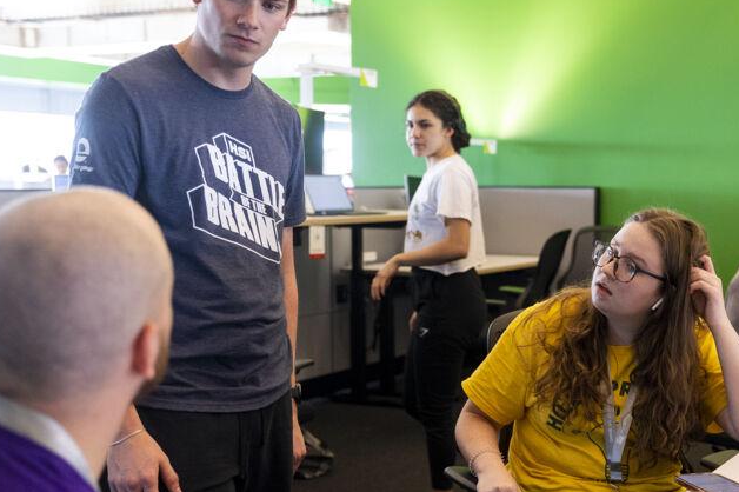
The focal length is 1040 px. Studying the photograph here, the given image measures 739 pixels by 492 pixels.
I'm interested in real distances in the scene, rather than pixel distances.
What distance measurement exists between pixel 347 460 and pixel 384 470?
0.70 ft

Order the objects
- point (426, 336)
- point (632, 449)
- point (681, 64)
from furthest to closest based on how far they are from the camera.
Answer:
point (681, 64) > point (426, 336) > point (632, 449)

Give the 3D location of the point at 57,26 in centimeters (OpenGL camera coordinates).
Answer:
(-409, 287, -1402)

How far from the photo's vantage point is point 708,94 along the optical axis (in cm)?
543

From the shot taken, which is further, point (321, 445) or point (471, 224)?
point (321, 445)

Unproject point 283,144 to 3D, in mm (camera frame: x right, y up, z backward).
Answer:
(-144, 170, -1765)

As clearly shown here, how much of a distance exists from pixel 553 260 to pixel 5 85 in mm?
12978

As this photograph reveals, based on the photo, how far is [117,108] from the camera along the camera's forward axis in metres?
1.53

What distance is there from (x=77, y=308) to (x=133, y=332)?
0.05 metres

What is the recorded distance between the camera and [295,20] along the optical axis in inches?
520

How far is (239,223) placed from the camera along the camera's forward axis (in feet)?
5.34

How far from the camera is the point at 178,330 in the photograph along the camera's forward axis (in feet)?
5.13

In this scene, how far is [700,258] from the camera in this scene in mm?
1876

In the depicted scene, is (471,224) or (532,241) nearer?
(471,224)

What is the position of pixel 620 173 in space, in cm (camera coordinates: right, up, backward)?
(140, 40, -576)

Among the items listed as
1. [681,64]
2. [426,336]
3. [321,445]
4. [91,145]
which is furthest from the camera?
[681,64]

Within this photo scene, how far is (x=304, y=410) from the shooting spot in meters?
3.60

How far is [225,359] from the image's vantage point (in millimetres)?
1603

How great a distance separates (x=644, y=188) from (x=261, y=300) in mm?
4373

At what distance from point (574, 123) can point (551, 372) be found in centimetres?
429

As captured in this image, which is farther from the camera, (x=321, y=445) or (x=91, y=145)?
(x=321, y=445)

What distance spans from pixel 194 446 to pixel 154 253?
81cm

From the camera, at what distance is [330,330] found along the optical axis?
5800mm
